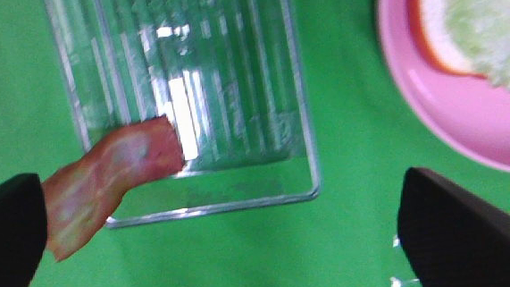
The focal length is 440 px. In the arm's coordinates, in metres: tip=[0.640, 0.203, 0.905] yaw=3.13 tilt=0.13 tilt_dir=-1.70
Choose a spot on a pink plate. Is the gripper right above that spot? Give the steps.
Pink plate: pixel (467, 112)
Spot straight below the gripper: (213, 72)
Gap right in the picture ≈ 0.164 m
Gap up in the picture ≈ -0.021 m
Picture right, in the arm's axes = (cos(yaw), sin(yaw)) = (cos(3.13), sin(3.13)) = (-1.000, 0.012)
Picture up, in the arm's axes = (-sin(yaw), cos(yaw)) = (-0.012, -1.000)
Move = gap right × picture right + gap up × picture up = 0.164 × (-1.000, 0.012) + (-0.021) × (-0.012, -1.000) = (-0.164, 0.023) m
Goal = tip + move = (0.640, 0.203) + (-0.164, 0.023) = (0.476, 0.226) m
Length of the move = √((-0.164)² + 0.023²) = 0.166 m
Lined up (within 0.02 m)? 0.166 ≥ 0.02, so no
